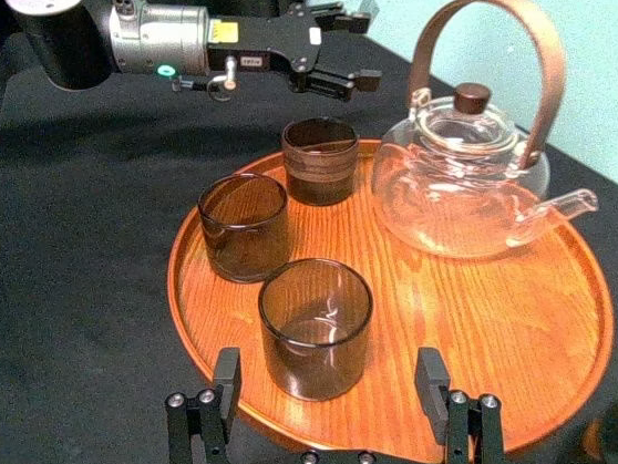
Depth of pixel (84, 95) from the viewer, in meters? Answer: 0.624
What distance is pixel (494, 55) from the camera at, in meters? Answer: 0.555
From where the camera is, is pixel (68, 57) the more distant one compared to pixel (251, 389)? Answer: Yes
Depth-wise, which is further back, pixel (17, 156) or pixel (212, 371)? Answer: pixel (17, 156)
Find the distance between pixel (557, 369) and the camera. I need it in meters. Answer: 0.277
